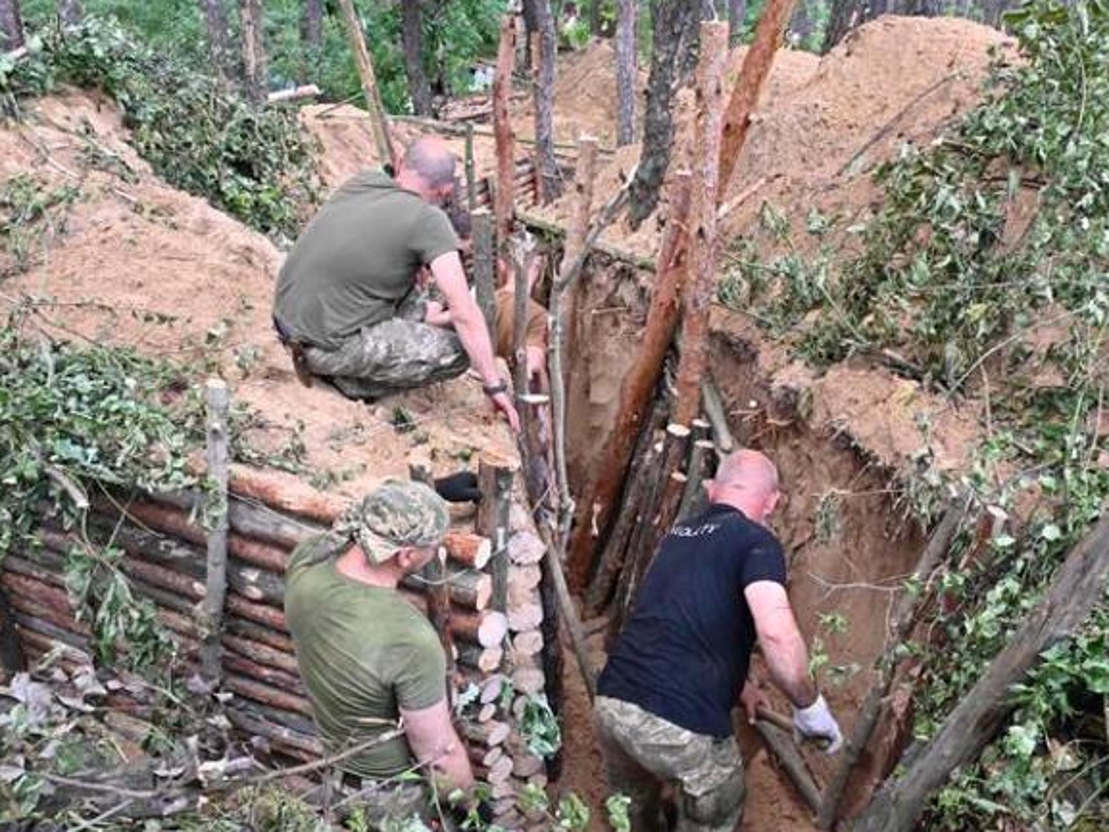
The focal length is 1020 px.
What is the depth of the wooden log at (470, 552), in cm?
405.1
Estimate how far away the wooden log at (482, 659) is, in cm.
424.2
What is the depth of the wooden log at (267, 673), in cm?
467.6
